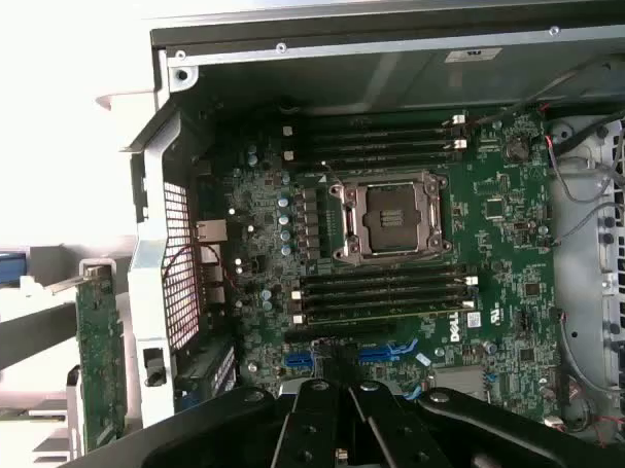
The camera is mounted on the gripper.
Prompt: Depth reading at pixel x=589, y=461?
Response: around 7.6 cm

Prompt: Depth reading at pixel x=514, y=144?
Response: around 35.0 cm

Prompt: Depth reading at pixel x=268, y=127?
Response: around 34.6 cm

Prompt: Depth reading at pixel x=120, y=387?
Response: around 34.4 cm

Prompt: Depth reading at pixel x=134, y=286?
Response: around 20.0 cm

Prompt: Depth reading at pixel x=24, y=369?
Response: around 36.3 cm

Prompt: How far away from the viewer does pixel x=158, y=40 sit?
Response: around 19.7 cm

